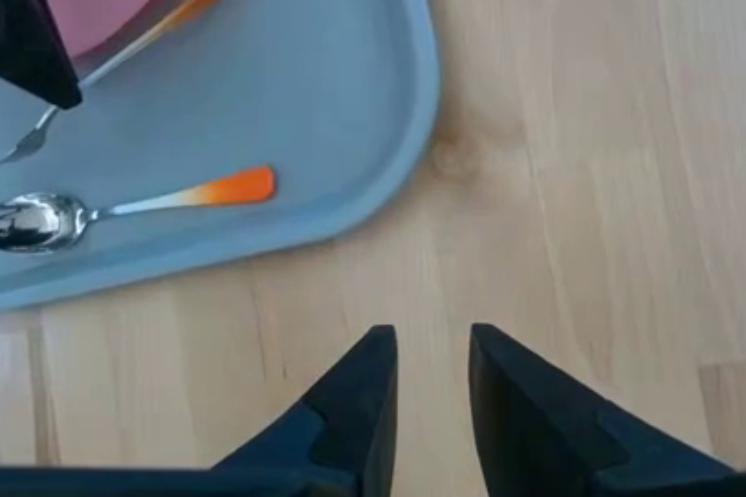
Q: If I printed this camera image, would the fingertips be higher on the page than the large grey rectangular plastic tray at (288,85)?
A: No.
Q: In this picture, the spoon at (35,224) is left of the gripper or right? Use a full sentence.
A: The side of the gripper that the spoon at (35,224) is on is the left.
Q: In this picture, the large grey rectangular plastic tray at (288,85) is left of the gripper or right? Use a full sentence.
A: The side of the gripper that the large grey rectangular plastic tray at (288,85) is on is the left.
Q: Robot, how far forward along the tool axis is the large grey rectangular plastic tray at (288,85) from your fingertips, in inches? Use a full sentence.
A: Looking down the gripper's axis, the fingertips are behind the large grey rectangular plastic tray at (288,85) by 7.8 in.
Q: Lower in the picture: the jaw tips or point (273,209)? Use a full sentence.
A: In the picture, the jaw tips appear lower than point (273,209).
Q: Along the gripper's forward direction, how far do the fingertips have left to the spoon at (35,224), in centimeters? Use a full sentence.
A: Looking down the gripper's axis, the fingertips are behind the spoon at (35,224) by 21.0 cm.
